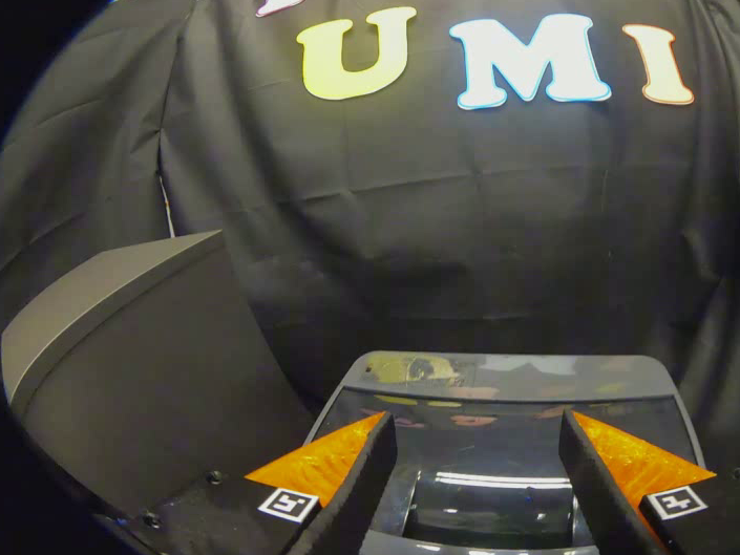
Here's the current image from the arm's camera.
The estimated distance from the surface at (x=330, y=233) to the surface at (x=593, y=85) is 75.4 cm.
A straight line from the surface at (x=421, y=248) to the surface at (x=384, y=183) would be 19.8 cm long.
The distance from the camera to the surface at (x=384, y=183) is 78.4 cm.
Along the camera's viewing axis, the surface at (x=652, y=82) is 48.0 cm out.
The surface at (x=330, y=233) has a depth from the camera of 85.6 cm.
